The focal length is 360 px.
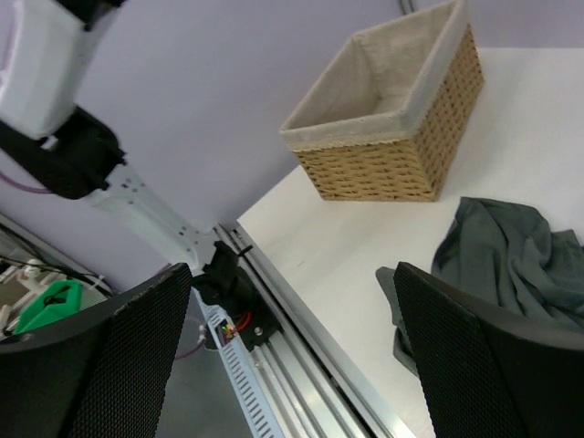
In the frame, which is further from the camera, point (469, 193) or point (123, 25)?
point (123, 25)

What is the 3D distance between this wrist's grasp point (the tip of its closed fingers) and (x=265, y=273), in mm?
569

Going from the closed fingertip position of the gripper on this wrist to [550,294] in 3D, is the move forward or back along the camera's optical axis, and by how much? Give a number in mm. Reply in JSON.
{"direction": "forward", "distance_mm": 216}

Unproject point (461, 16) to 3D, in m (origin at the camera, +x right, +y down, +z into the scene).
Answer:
(0.295, -0.367, 0.630)

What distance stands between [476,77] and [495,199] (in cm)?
31.1

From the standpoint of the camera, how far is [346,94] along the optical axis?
2.560 feet

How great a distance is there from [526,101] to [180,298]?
28.76 inches

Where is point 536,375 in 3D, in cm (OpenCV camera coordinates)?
(4.2, 2.7, 6.2)

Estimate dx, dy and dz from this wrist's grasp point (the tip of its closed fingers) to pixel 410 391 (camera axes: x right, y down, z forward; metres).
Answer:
(0.140, 0.184, 0.280)

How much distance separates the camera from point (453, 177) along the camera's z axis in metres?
0.61

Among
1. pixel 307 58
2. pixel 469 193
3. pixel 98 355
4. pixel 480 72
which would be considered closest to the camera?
pixel 98 355

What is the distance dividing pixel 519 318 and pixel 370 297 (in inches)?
18.64

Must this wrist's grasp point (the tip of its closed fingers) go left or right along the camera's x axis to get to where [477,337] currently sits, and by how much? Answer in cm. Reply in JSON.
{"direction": "right", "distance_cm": 4.3}

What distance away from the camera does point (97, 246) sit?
2.607 feet

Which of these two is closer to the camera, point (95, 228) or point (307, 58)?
point (95, 228)

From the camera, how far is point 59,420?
2.66 inches

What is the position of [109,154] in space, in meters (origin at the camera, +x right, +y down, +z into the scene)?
(-0.233, -0.085, 0.444)

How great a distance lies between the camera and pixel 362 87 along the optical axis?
2.706 feet

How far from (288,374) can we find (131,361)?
47.5cm

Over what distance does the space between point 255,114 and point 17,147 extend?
1.753 ft

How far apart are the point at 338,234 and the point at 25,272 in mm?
1067

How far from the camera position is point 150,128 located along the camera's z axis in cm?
75.0

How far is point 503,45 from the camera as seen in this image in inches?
30.96

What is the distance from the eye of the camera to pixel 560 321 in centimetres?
35.3

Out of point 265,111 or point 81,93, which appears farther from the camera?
point 265,111

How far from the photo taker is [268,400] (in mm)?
518

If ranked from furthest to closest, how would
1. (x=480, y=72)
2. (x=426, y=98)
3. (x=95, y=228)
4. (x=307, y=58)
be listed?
1. (x=307, y=58)
2. (x=95, y=228)
3. (x=480, y=72)
4. (x=426, y=98)
